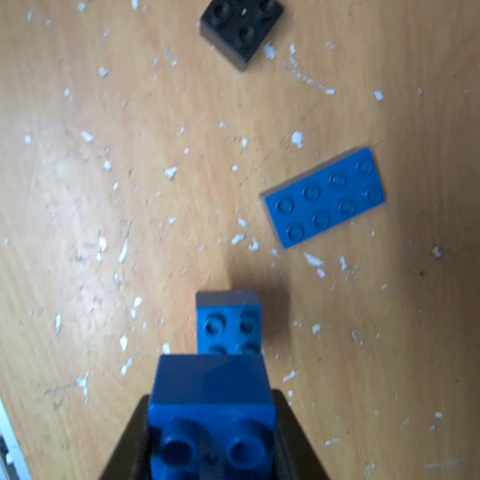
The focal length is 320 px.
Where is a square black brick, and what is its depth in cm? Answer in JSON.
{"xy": [239, 18], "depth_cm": 16.0}
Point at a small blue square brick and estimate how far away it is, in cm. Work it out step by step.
Position in the image: (211, 408)
Endpoints: (151, 435), (272, 435)
Size in pixels = 272 - 151 = 121 px
Real size ≈ 2.9 cm
Distance = focal length × real size / size in pixels = 320 × 2.9 / 121 = 7.7 cm
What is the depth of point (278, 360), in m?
0.22
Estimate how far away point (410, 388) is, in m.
0.23
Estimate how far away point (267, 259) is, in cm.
20.4
